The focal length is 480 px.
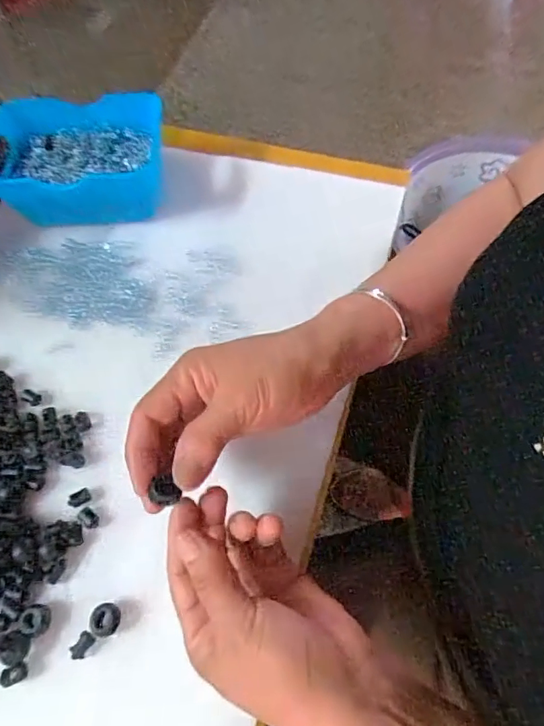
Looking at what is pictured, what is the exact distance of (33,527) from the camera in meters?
0.32

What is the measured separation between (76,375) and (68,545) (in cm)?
12.5

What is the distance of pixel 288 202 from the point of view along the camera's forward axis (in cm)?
44.3

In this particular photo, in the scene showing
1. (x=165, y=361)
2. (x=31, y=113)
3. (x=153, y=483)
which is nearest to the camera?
(x=153, y=483)

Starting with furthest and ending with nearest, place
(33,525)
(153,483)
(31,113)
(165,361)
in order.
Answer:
(31,113), (165,361), (33,525), (153,483)

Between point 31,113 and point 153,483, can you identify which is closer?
point 153,483

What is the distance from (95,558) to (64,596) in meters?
0.03

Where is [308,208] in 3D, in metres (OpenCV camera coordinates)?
(0.034, -0.141, 0.438)

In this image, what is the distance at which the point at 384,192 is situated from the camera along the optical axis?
433 millimetres

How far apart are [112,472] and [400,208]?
1.056ft

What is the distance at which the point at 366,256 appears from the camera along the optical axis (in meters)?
0.44

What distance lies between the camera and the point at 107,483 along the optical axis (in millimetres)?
342

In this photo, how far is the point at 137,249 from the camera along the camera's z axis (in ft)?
1.40

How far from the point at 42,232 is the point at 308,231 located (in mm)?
245

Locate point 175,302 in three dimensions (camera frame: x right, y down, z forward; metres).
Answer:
(-0.080, -0.051, 0.403)

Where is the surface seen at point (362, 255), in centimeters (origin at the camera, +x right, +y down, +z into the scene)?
(8.3, -9.8, 43.9)

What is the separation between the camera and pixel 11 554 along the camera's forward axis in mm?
315

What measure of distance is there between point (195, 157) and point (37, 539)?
0.35 meters

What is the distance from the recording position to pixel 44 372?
1.248 feet

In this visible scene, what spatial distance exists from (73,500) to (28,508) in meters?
0.03

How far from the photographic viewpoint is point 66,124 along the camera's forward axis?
430 mm

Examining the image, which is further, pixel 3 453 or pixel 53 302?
pixel 53 302

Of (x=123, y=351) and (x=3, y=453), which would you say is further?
(x=123, y=351)
